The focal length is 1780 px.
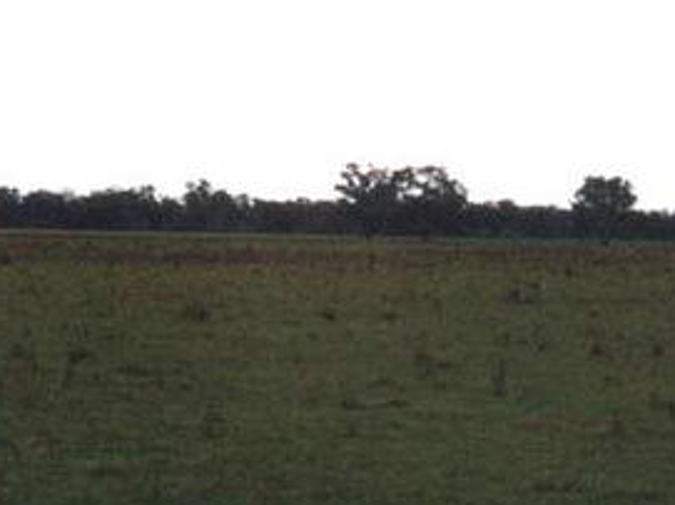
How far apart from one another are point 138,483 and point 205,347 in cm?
1352

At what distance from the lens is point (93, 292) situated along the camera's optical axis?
153 feet

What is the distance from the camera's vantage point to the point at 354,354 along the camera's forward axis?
97.6 feet

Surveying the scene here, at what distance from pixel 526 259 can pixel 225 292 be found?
34304mm

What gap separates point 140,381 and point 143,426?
4.51 m

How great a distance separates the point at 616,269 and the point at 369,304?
88.9 ft

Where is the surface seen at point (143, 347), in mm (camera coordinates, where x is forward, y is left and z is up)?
(30246, 3316, -1616)

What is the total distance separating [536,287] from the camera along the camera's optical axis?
170 feet

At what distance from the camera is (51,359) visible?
2816 centimetres

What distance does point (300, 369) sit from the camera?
27195mm

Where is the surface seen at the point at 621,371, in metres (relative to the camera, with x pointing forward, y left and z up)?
(27.71, -4.40, -1.86)

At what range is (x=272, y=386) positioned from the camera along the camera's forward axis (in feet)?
81.0

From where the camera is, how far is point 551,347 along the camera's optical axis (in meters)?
31.9

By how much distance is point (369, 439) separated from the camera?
1996cm

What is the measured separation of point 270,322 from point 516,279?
21879 millimetres

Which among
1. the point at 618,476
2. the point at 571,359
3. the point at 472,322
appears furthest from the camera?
the point at 472,322

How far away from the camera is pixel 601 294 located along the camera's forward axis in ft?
160

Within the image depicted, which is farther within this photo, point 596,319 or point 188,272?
point 188,272

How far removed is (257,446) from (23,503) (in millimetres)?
3963

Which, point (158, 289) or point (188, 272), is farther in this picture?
point (188, 272)

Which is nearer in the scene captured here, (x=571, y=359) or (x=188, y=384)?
(x=188, y=384)

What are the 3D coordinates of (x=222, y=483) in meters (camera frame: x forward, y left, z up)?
(16.83, 1.09, -2.20)

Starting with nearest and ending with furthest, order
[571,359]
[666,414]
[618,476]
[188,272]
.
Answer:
[618,476], [666,414], [571,359], [188,272]
